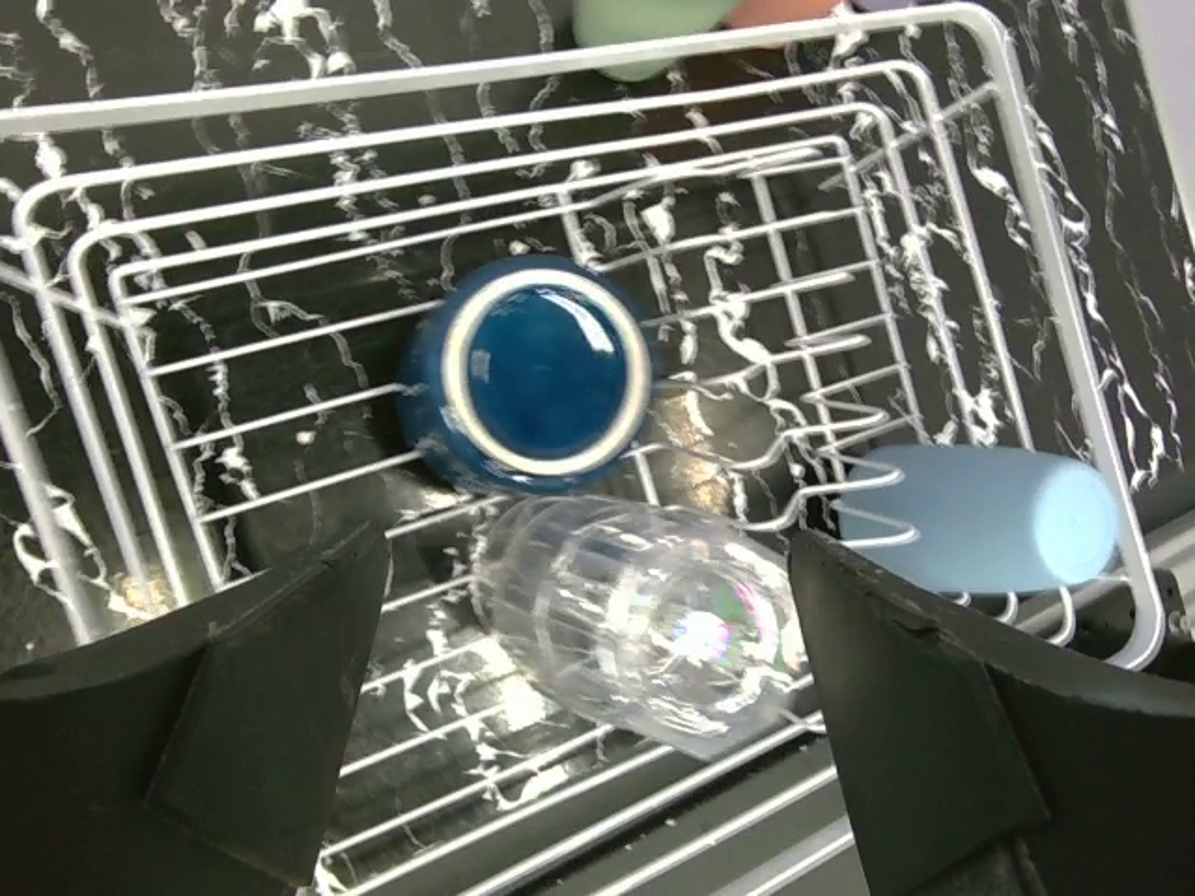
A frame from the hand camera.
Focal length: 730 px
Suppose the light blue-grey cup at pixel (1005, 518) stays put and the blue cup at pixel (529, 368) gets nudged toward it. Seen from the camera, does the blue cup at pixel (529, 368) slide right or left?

right

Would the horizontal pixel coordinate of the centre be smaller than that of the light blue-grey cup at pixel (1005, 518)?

yes

